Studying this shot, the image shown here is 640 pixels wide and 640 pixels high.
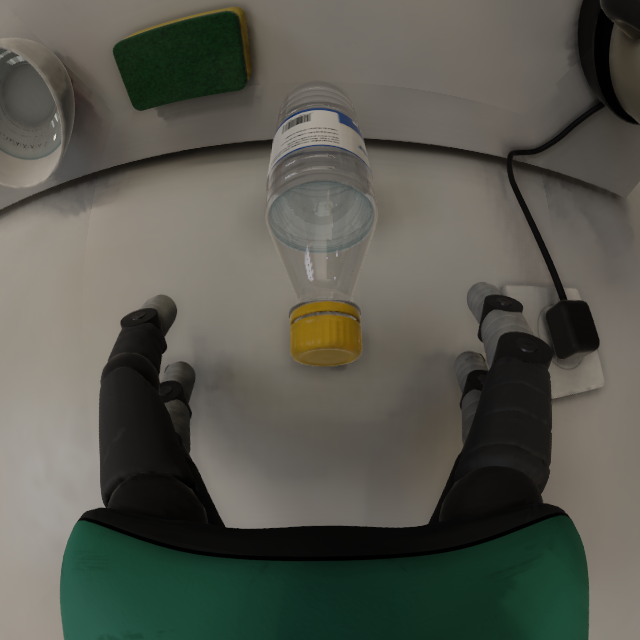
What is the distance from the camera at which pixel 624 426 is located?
0.145 meters

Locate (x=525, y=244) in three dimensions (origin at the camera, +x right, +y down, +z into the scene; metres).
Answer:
(0.177, -0.065, 0.214)

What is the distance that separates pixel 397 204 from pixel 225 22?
7.43 inches

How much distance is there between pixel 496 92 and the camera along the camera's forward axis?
0.182 metres

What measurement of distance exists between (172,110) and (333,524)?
330 mm

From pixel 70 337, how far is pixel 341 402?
20.5 cm

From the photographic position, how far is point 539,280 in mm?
199

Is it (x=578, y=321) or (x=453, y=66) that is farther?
(x=453, y=66)

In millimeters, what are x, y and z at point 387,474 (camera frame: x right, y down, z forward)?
(36, 83, 146)

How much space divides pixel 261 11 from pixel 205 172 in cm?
15.4

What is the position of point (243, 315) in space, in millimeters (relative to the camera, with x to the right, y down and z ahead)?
(-48, -3, 184)

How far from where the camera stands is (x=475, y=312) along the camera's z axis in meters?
0.114

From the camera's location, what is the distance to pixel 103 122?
19.2 cm

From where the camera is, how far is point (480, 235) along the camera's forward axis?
21.5 cm

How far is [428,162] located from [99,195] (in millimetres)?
338

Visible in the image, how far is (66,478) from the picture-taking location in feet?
0.438

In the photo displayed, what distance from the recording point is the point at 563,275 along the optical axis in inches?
7.96

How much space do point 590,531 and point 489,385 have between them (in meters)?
0.211

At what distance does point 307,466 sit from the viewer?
5.82 inches

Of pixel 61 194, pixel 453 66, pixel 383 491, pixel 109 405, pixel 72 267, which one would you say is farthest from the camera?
pixel 61 194

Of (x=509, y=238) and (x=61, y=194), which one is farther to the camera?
(x=61, y=194)

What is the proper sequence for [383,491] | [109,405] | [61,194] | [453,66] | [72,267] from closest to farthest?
[109,405] → [383,491] → [453,66] → [72,267] → [61,194]

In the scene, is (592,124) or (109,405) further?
(592,124)
